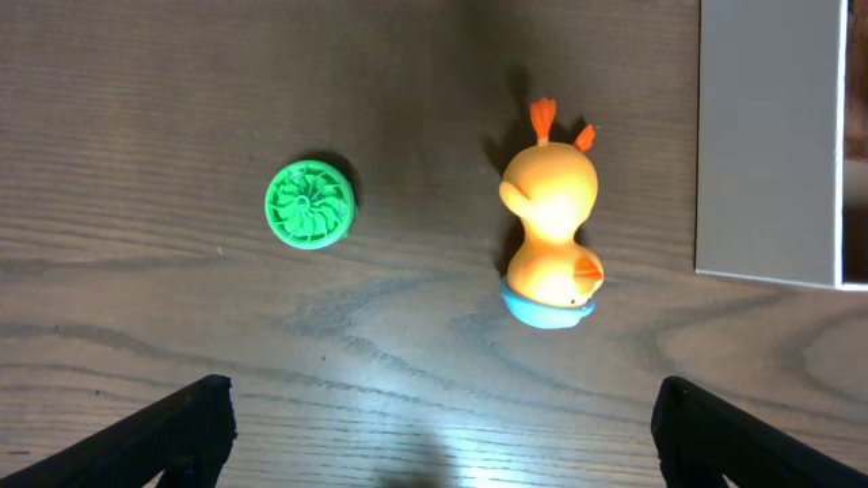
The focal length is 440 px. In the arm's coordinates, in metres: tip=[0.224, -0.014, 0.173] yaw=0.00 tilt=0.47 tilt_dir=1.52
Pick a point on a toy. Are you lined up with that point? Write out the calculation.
Toy: pixel (552, 279)
Where the gripper would land: (429, 302)
Offset right in the image ≈ 0.064 m
Offset up in the image ≈ 0.018 m
Image right, in the arm's axes = (cos(yaw), sin(yaw)) = (cos(0.00), sin(0.00)) = (1.000, 0.000)
Image up, in the arm's axes = (-sin(yaw), cos(yaw)) = (0.000, 1.000)
Move = offset right × image right + offset up × image up = 0.064 × (1.000, 0.000) + 0.018 × (0.000, 1.000) = (0.064, 0.018) m
Target = tip + move = (0.224, -0.014) + (0.064, 0.018) = (0.288, 0.004) m
Distance to move = √(0.064² + 0.018²) = 0.066 m
Lined up (within 0.02 m)? 0.066 ≥ 0.02, so no
